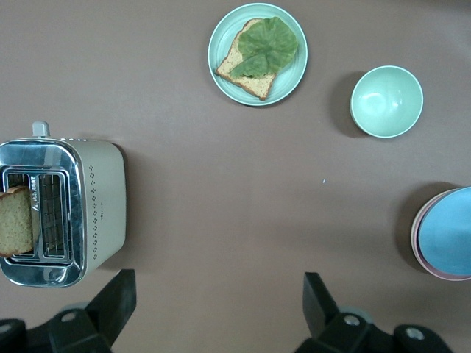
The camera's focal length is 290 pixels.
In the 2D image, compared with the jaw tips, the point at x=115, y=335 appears lower.
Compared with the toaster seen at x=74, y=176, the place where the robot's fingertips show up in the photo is lower.
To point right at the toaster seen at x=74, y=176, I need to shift 25.5 cm left and 4.1 cm up.
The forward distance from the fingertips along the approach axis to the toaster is 30.0 cm.
